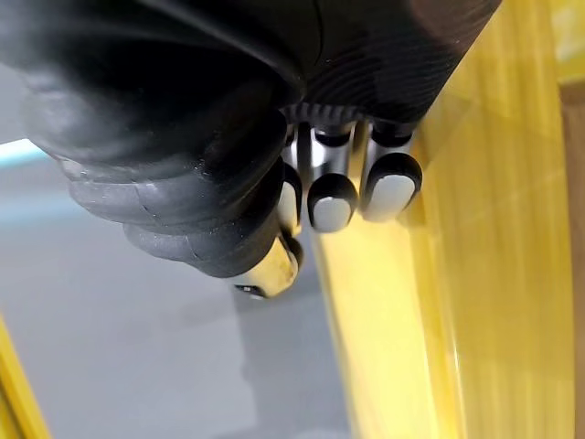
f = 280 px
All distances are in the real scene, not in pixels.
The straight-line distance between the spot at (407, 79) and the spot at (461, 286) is 105mm.
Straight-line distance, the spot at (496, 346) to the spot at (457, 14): 155mm.
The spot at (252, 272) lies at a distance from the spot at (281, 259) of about 14mm.
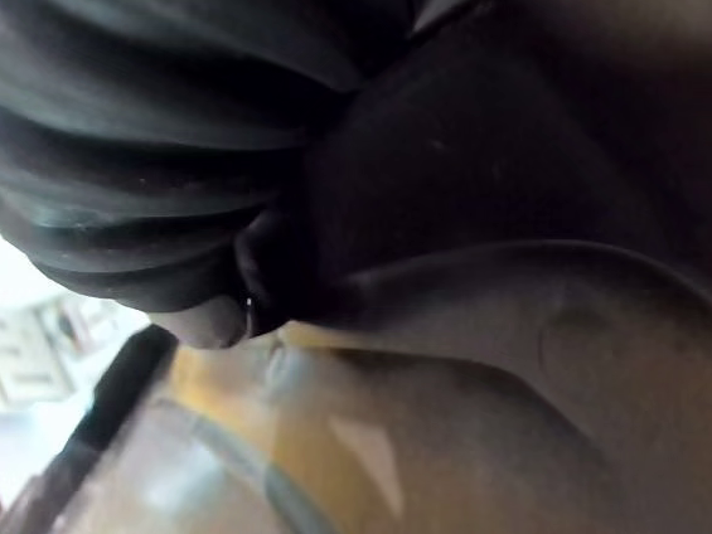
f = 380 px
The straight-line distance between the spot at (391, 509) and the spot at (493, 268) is 52mm.
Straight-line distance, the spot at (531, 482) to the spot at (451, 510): 15mm.
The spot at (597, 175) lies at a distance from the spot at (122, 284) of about 89mm.
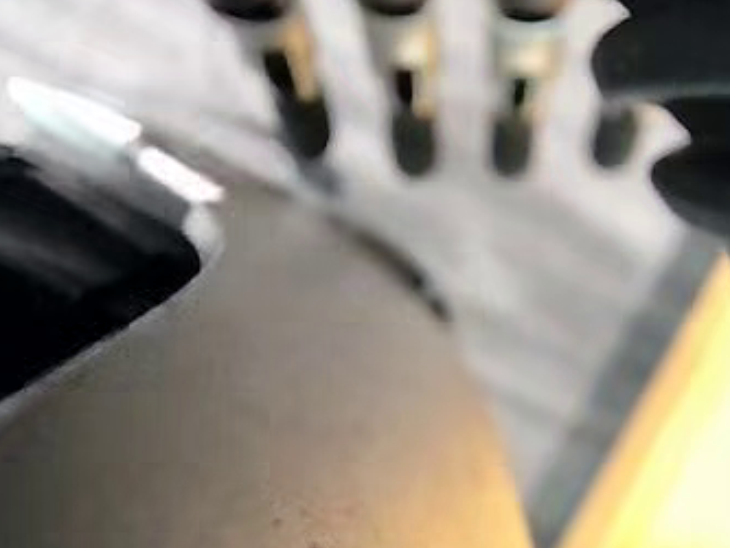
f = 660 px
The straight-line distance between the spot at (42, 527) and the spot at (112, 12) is 530mm.
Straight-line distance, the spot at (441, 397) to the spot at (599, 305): 531mm.
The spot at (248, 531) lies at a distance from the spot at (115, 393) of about 19mm.
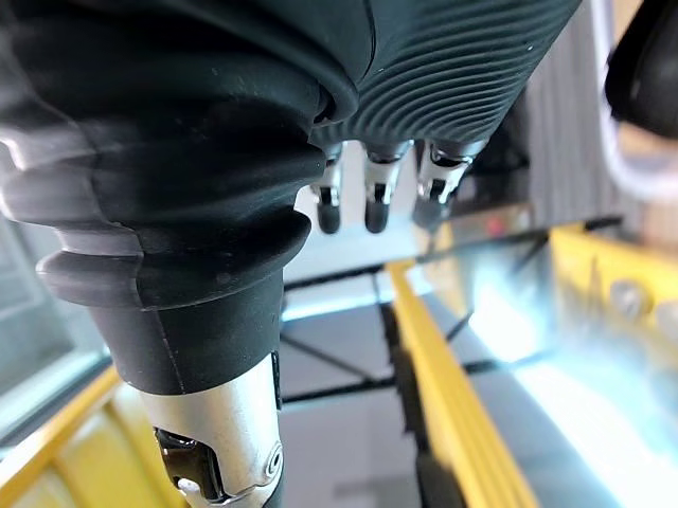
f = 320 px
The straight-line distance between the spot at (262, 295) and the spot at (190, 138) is 35mm.
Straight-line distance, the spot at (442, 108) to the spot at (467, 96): 7mm.
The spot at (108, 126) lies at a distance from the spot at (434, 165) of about 140mm.
